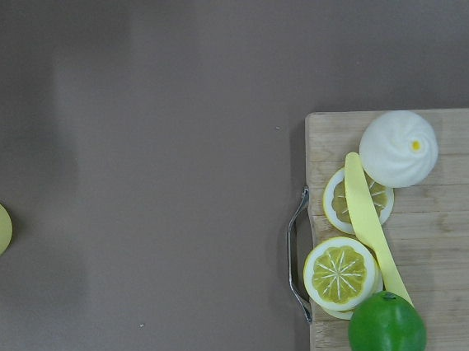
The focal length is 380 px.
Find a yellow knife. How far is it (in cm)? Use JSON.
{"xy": [363, 216], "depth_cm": 31.2}
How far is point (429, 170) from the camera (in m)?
0.29
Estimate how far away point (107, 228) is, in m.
0.33
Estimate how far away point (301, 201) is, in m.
0.33
